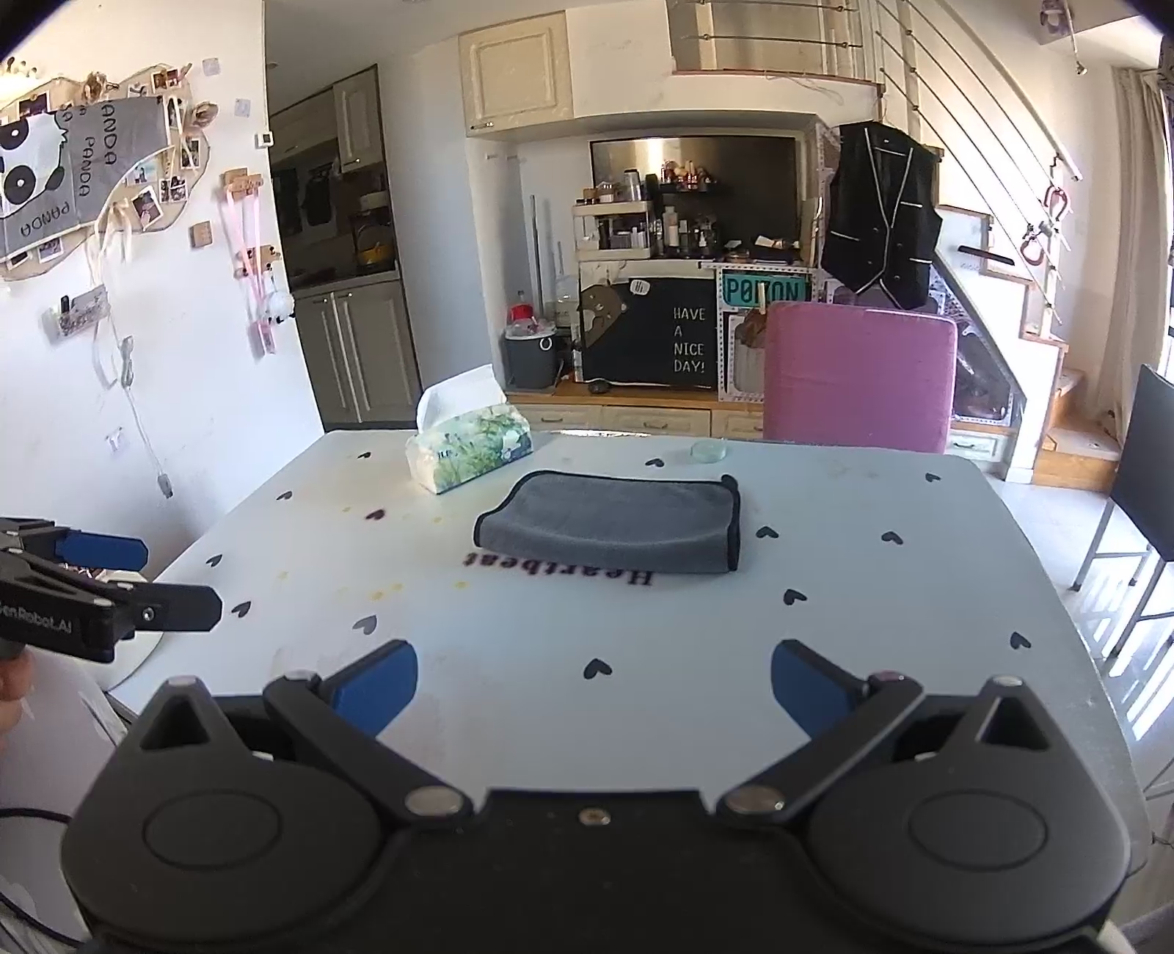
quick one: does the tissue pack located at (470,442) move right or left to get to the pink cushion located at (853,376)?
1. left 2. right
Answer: 2
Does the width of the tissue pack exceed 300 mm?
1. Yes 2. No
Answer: 2
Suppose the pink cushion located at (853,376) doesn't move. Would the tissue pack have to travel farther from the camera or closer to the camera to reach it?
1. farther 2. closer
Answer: 1
